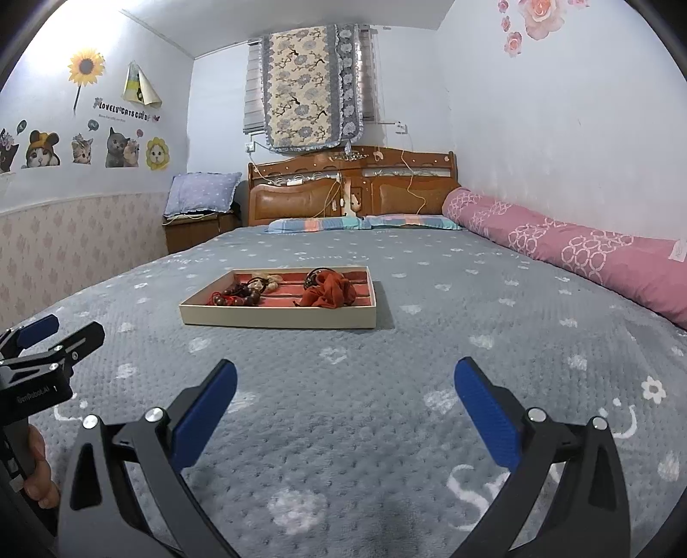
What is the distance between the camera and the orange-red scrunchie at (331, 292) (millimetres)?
382
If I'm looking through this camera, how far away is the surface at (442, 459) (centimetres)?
14.9
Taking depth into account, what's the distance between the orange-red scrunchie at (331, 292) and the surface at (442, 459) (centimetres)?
27.3
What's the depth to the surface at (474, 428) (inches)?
6.8
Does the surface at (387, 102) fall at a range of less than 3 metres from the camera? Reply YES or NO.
YES
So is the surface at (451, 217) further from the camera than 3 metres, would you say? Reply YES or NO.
NO
